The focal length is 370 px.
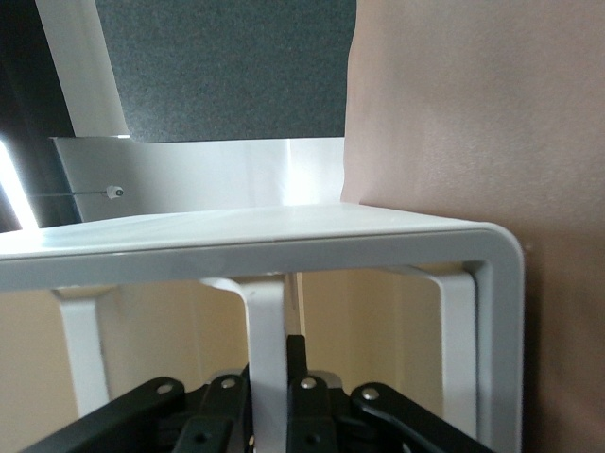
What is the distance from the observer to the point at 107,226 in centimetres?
23.3

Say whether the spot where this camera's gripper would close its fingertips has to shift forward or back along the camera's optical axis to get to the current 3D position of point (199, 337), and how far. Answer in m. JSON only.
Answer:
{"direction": "forward", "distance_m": 0.020}

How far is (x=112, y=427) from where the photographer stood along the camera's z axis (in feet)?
0.31

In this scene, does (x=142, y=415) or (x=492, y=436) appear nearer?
(x=142, y=415)

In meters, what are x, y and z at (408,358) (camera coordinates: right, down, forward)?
(0.047, 0.058, 0.167)

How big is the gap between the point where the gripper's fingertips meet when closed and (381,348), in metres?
0.07

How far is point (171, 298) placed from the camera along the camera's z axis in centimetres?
16.6

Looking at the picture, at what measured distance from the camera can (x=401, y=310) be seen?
172 millimetres

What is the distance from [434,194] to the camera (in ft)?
0.73

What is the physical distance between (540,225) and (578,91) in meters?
0.04

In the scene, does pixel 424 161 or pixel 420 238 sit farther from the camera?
pixel 424 161

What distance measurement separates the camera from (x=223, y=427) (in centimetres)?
8.9

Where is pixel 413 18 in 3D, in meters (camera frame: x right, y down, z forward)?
(0.073, -0.143, 0.245)

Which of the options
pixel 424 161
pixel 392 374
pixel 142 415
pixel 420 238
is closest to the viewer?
pixel 142 415

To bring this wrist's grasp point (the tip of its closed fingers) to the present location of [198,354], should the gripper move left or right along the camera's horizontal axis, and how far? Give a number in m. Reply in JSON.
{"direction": "left", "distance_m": 0.043}

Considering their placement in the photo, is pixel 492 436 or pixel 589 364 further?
pixel 492 436

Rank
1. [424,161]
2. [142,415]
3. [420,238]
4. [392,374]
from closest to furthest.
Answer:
[142,415] < [420,238] < [392,374] < [424,161]

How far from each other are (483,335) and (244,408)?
87mm

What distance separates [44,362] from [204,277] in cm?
8.0

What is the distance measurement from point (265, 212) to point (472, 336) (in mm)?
192

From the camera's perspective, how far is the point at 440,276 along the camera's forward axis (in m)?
0.13

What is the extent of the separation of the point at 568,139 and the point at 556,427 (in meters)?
0.10

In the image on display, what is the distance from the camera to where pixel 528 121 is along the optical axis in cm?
13.1

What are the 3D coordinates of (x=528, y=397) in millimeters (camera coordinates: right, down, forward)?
(85, 64, 138)

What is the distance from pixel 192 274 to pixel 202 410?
0.04m

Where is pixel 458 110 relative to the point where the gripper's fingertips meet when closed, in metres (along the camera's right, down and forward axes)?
(0.088, -0.123, 0.021)

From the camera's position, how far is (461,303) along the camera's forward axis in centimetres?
13.2
